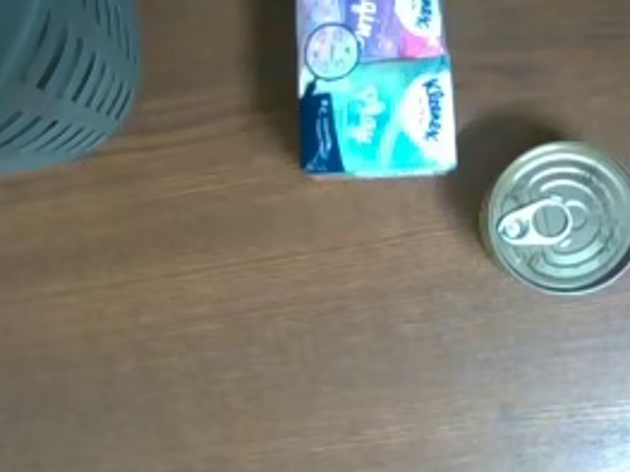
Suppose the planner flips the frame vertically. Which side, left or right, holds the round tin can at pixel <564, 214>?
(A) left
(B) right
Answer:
B
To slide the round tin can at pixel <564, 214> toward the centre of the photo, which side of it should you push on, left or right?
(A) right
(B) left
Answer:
A
